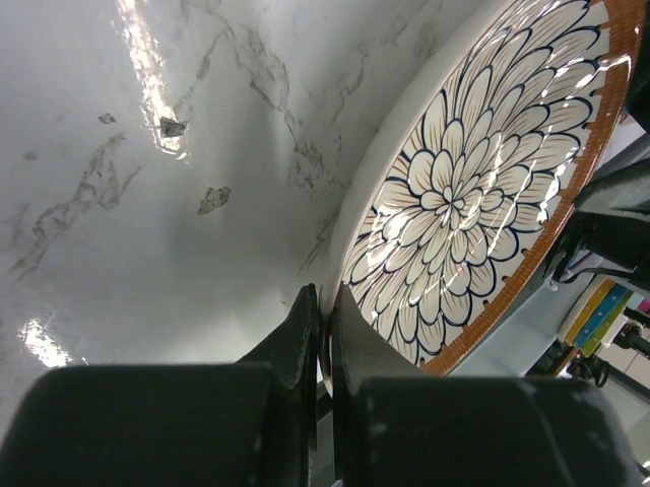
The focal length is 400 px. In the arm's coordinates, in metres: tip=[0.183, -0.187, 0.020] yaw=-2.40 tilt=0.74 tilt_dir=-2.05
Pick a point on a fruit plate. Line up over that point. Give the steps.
Fruit plate: at (474, 167)
Spot straight below the gripper: (299, 272)
Gap right in the image ≈ 0.098 m
Gap up in the image ≈ 0.018 m
Image right, in the arm's axes = (cos(yaw), sin(yaw)) = (cos(-2.40), sin(-2.40)) = (-0.737, -0.675)
Image up, in the arm's axes = (-sin(yaw), cos(yaw)) = (0.675, -0.737)
Move = gap right × image right + gap up × image up = 0.098 × (-0.737, -0.675) + 0.018 × (0.675, -0.737) = (-0.060, -0.079) m
Target = tip + move = (0.183, -0.187) + (-0.060, -0.079) = (0.123, -0.266) m
Length of the move = √((-0.060)² + (-0.079)²) = 0.099 m
Already lined up (within 0.02 m)? 0.099 ≥ 0.02, so no
